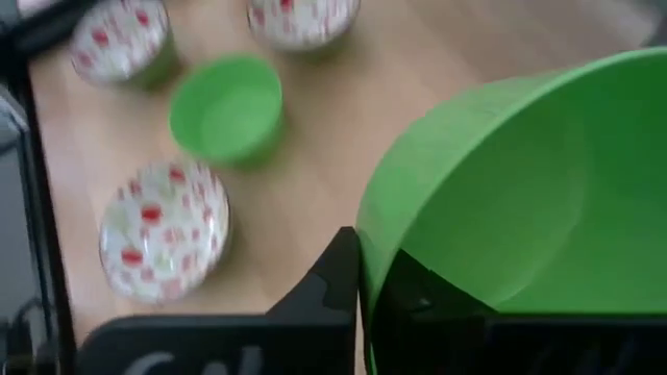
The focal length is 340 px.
Which is closer: the green bowl at (521, 198), the speckled bowl at (302, 16)?
The green bowl.
What's the z-distance of point (486, 64) from the camera?
~34.7 centimeters.
What depth would a depth sensor at the camera report for point (485, 125)?
~7.0 centimeters.
Give me the direct distance from the green bowl at (521, 198) to point (486, 64).
~26.5 centimeters.
What distance separates point (293, 28) from the camera?
~39.2 centimeters.
What is the distance between the camera and point (79, 270)?
~35.6 centimeters.
Along the viewing direction, how far away is point (384, 238)?
~7.5 centimeters.
